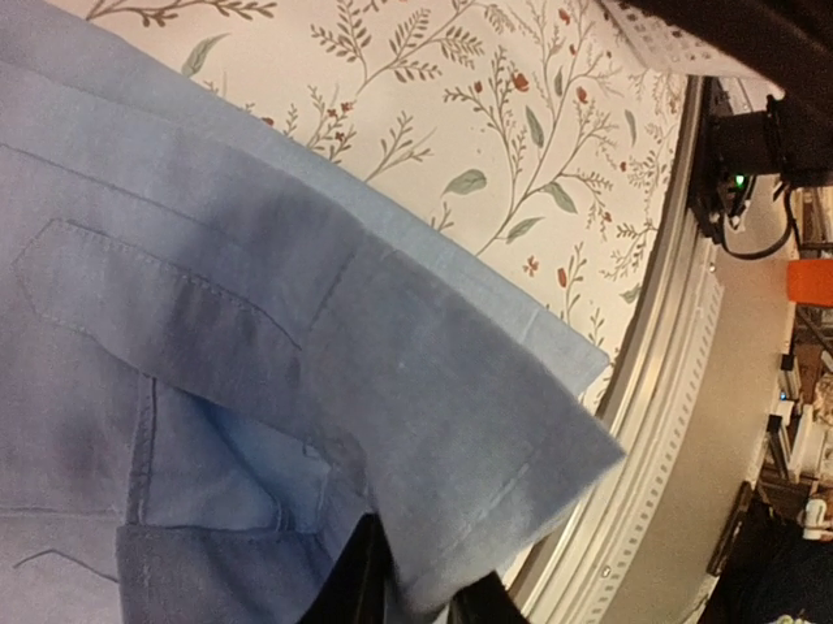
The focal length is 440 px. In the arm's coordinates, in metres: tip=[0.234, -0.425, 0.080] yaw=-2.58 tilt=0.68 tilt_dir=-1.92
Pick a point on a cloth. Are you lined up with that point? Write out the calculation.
Cloth: at (253, 358)
Where the gripper would land, going straight down: (316, 447)
Gap right in the picture ≈ -0.020 m
Gap up in the picture ≈ 0.034 m
Picture right, in the arm's axes = (cos(yaw), sin(yaw)) = (cos(-2.58), sin(-2.58)) = (-0.846, -0.533)
Picture up, in the arm's axes = (-sin(yaw), cos(yaw)) = (0.533, -0.846)
Move = gap right × picture right + gap up × picture up = -0.020 × (-0.846, -0.533) + 0.034 × (0.533, -0.846) = (0.035, -0.018) m
New position = tip + move = (0.234, -0.425) + (0.035, -0.018) = (0.269, -0.443) m
Distance to move = √(0.035² + (-0.018)²) = 0.039 m
Lined up (within 0.02 m)? 0.039 ≥ 0.02, so no
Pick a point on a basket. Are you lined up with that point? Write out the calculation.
Basket: at (667, 48)
Where the gripper would land, going straight down: (316, 447)
Gap right in the picture ≈ 0.250 m
Gap up in the picture ≈ 0.232 m
Picture right, in the arm's axes = (cos(yaw), sin(yaw)) = (cos(-2.58), sin(-2.58)) = (-0.846, -0.533)
Picture up, in the arm's axes = (-sin(yaw), cos(yaw)) = (0.533, -0.846)
Move = gap right × picture right + gap up × picture up = 0.250 × (-0.846, -0.533) + 0.232 × (0.533, -0.846) = (-0.088, -0.330) m
New position = tip + move = (0.234, -0.425) + (-0.088, -0.330) = (0.146, -0.755) m
Distance to move = √((-0.088)² + (-0.330)²) = 0.342 m
Lined up (within 0.02 m)? 0.342 ≥ 0.02, so no
